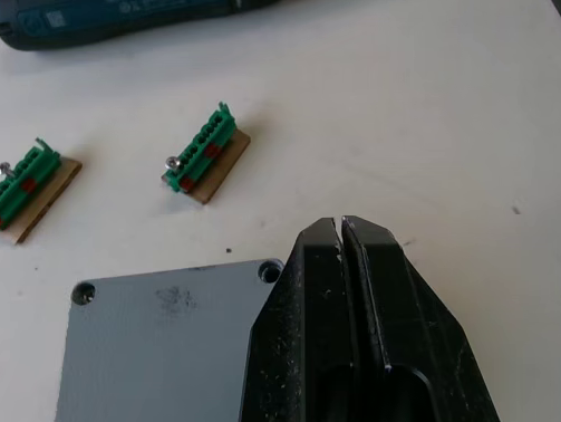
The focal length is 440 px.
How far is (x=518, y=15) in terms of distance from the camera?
0.256m

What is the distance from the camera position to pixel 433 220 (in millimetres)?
203

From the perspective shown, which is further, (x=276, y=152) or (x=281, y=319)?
(x=276, y=152)

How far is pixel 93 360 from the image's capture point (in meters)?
0.135

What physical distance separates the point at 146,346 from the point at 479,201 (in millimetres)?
158

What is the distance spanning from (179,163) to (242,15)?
4.95 inches

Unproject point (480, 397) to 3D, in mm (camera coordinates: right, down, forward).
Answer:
(26, 25, 58)

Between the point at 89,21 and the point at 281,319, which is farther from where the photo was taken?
the point at 89,21

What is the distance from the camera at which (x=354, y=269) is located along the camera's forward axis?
2.97 inches

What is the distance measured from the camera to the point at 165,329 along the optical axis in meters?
0.136

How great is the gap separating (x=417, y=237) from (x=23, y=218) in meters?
0.196

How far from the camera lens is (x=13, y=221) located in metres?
0.226

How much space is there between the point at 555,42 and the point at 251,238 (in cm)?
20.9

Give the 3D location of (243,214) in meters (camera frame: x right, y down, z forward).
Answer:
(-0.018, 0.002, 0.217)

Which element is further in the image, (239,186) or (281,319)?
(239,186)

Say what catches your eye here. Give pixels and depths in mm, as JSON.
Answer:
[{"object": "flat grey lid", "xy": [152, 376], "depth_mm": 130}, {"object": "green blocks", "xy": [206, 153], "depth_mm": 217}]

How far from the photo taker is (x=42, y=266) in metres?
0.217

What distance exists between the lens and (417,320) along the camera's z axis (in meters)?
0.064
